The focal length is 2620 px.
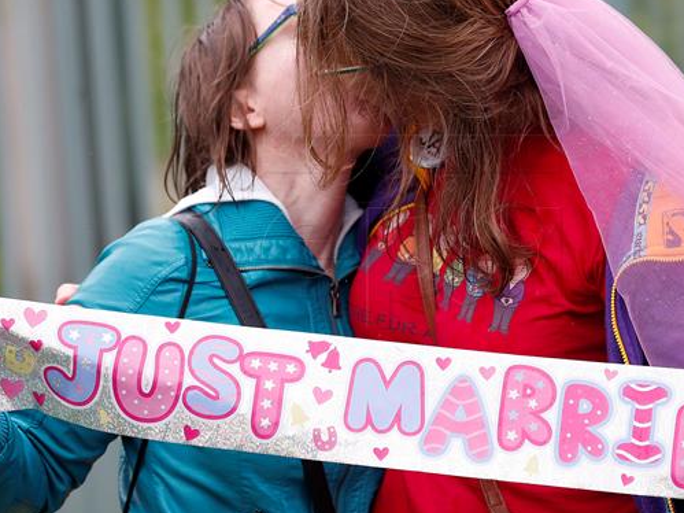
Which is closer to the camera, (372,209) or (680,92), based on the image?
(680,92)

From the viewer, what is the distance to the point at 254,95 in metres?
4.92

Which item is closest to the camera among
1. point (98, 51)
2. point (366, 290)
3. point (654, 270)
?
point (654, 270)

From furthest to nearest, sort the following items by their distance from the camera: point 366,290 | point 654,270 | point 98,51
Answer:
point 98,51, point 366,290, point 654,270

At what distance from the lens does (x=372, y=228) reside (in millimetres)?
4887

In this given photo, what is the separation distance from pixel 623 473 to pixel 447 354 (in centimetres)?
35

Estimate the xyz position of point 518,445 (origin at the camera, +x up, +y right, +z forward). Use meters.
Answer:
(-0.30, 0.28, 4.18)

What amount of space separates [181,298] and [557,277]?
0.69 metres

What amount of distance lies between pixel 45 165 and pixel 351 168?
524 cm

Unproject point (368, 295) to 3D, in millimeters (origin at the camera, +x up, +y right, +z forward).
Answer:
(-70, 47, 4701)

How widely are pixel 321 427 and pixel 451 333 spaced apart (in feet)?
1.02

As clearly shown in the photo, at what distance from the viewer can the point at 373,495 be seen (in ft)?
15.2

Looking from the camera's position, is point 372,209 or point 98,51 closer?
point 372,209

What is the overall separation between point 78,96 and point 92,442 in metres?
5.35

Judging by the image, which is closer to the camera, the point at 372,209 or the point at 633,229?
the point at 633,229

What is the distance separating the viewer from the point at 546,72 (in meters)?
4.17

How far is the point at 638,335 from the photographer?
409 cm

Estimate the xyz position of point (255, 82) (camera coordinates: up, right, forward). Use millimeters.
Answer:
(324, -162, 4905)

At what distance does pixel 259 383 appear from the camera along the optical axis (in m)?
4.34

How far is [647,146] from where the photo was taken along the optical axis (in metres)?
4.08

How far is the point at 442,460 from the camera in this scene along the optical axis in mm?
4215

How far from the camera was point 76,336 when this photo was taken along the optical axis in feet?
14.5

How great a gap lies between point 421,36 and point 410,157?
1.32 ft
